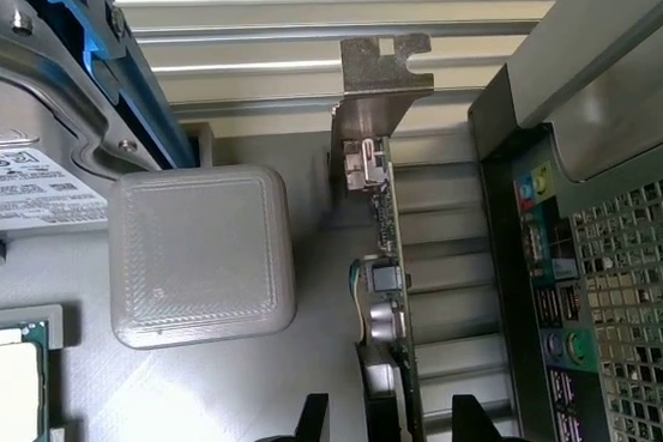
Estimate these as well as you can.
I'd like the distance from the camera to the gpu at pixel (390, 285).
(a) 5.0 cm
(b) 8.3 cm
(c) 13.7 cm
(d) 3.0 cm
c
How much jaw opening does the grey block at pixel (203, 253) require?
2.8 cm
Say the depth of the grey block at pixel (203, 253).
(a) 7.3 cm
(b) 13.7 cm
a
